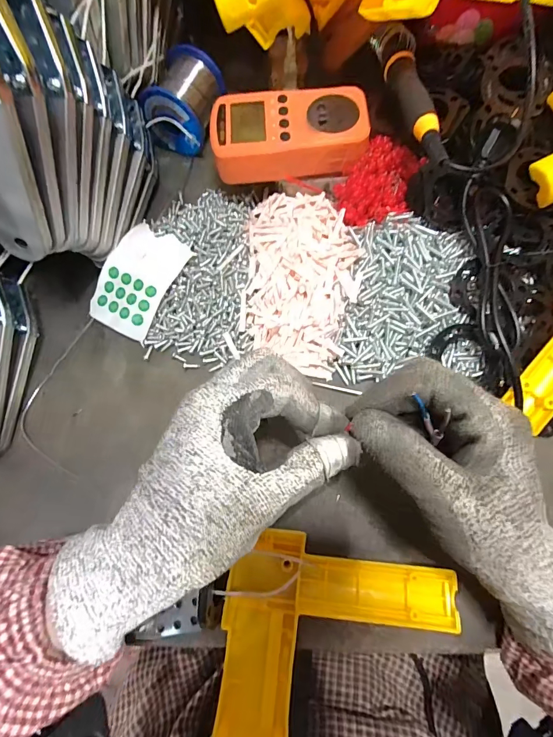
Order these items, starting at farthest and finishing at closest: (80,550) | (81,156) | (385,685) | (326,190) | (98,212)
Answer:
(385,685)
(326,190)
(98,212)
(81,156)
(80,550)

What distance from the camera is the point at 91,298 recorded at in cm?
31.7

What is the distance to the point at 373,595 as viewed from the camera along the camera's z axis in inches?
9.43

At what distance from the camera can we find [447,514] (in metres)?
0.175

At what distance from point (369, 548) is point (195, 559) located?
16.3cm

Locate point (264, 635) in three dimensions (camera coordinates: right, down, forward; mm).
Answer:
(-8, 176, 241)

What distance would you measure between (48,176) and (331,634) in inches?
13.65

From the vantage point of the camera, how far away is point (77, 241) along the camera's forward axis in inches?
10.94

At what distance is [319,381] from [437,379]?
0.130m

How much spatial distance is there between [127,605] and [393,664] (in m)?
0.373

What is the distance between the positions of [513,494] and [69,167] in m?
0.323

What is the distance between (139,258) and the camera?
1.013 ft

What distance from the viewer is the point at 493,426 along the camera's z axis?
0.169m

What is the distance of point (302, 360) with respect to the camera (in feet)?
0.974

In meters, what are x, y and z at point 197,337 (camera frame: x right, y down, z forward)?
(-0.066, -0.026, 0.309)

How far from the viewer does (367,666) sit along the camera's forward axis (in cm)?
37.7

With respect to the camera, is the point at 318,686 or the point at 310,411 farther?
the point at 318,686

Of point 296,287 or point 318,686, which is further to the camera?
point 318,686

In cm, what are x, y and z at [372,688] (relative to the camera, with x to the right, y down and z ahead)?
(9.5, 31.6, 36.2)

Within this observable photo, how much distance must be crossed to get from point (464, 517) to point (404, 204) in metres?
0.244

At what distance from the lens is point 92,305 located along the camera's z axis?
1.035 ft

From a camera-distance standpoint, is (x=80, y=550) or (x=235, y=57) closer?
(x=80, y=550)

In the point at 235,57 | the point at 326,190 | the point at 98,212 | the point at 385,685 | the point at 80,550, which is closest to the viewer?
the point at 80,550
